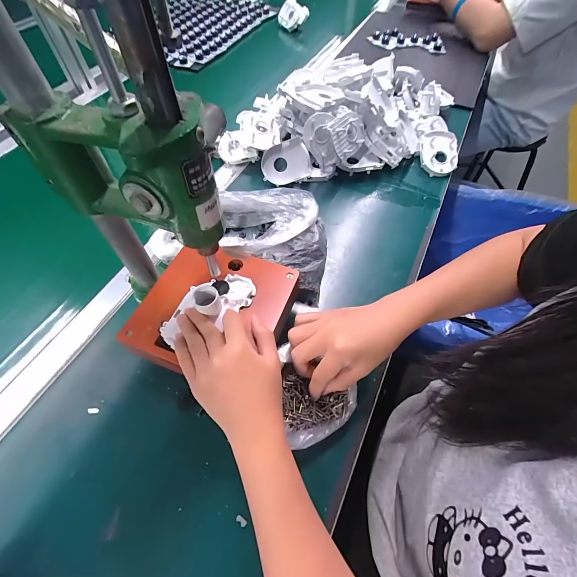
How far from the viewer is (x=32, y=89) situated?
0.209m

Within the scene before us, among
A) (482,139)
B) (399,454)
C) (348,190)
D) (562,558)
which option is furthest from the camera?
(482,139)

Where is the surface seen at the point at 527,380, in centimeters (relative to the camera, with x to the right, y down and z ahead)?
(16.8, 6.5, 22.3)

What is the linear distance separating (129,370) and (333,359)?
0.808ft

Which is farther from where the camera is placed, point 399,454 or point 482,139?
point 482,139

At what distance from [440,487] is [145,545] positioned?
0.273 m

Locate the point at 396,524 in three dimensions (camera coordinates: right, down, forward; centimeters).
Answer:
(12.5, 27.3, 36.8)

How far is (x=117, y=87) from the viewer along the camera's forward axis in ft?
0.627

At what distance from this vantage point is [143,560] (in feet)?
0.947

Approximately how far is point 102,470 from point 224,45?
97.3 cm

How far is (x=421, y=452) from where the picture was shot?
34.2 cm

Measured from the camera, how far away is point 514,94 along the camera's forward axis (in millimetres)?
905

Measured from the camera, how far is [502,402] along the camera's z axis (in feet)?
0.785

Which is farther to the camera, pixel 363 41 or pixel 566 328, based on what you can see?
pixel 363 41

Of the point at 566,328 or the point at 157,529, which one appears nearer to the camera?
the point at 566,328

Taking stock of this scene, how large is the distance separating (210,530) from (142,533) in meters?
0.064

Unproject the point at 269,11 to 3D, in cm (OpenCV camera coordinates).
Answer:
(-5.6, -81.8, 93.9)

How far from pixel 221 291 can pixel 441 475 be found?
27.6cm

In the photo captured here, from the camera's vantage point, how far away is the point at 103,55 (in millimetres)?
177

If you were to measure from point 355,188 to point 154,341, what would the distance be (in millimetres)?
412

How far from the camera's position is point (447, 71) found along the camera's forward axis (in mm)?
815

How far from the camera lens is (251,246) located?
1.415 ft

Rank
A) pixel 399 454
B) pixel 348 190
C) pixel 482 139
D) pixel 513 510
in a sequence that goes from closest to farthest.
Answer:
pixel 513 510
pixel 399 454
pixel 348 190
pixel 482 139
